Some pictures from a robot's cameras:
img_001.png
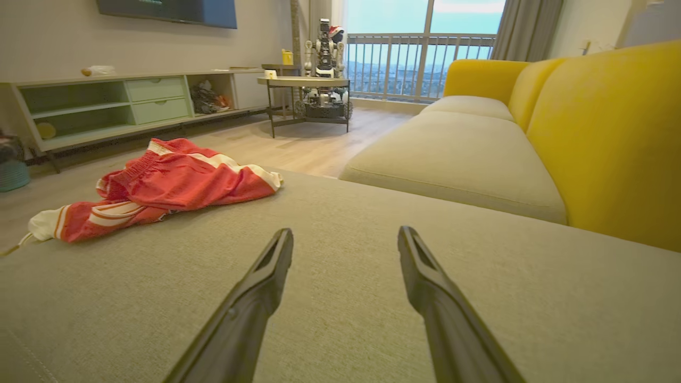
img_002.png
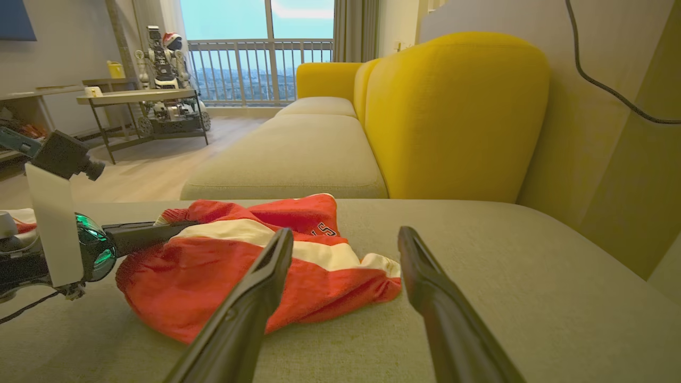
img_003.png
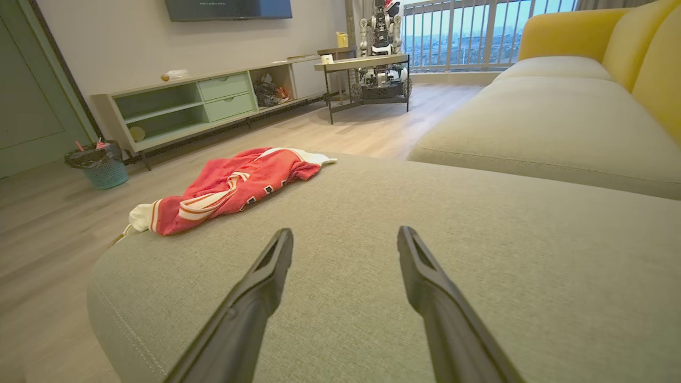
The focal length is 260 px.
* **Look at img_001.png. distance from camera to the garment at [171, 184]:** 381 mm
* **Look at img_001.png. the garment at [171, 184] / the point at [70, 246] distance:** 148 mm
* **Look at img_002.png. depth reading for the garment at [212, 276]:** 241 mm
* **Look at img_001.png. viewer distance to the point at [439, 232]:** 354 mm
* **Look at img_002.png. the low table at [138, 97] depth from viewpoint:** 1799 mm
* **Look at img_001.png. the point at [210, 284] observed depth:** 275 mm
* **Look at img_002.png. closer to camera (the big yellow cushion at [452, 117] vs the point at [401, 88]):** the big yellow cushion at [452, 117]
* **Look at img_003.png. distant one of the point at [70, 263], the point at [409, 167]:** the point at [70, 263]
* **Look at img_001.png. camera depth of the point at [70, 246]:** 335 mm
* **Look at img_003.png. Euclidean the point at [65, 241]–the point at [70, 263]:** 247 mm
